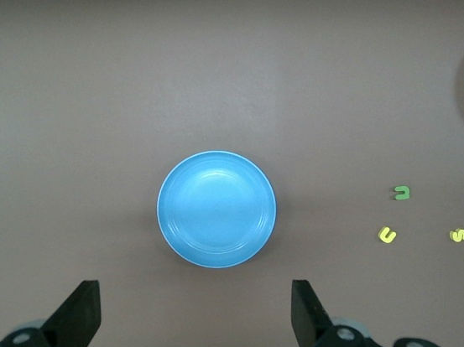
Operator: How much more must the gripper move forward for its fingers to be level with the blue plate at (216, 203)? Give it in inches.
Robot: 15.5 in
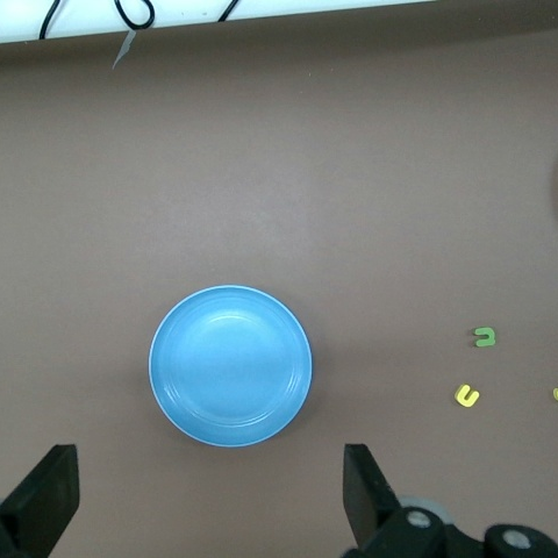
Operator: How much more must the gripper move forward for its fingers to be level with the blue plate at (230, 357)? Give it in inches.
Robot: 15.6 in
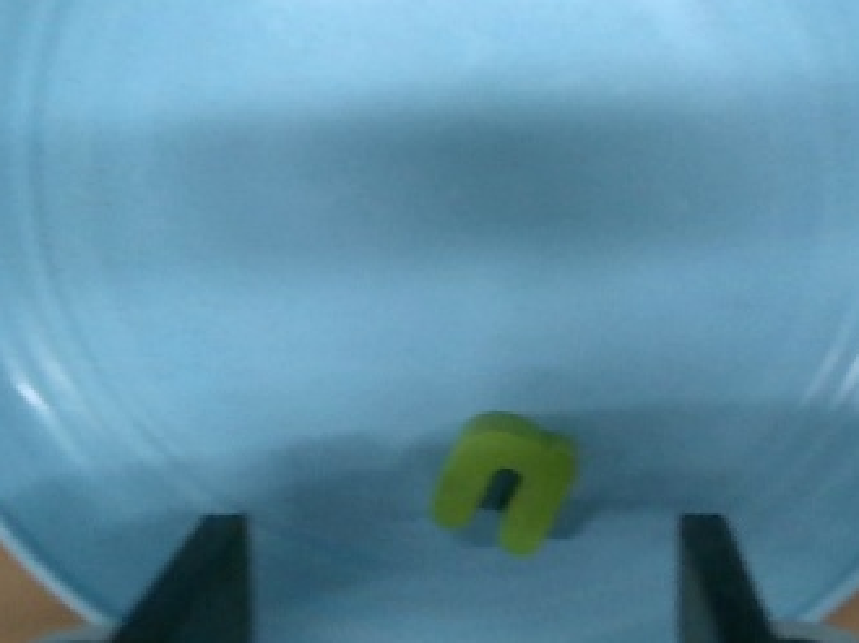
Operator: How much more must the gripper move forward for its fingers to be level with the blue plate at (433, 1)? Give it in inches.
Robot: 0.9 in
